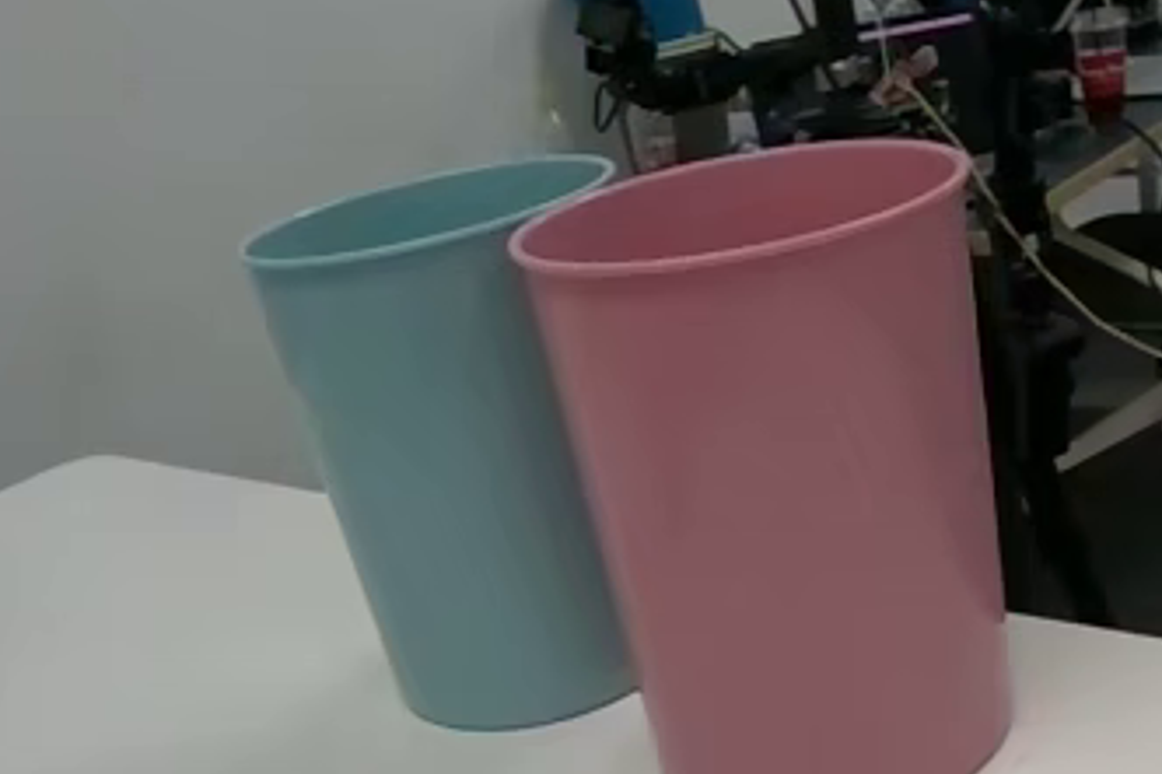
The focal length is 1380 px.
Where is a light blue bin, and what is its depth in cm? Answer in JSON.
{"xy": [418, 362], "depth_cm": 53.8}
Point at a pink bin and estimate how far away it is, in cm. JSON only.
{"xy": [778, 432], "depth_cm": 44.1}
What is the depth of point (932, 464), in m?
0.469
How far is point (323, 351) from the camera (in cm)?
54.7
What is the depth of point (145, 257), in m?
1.695
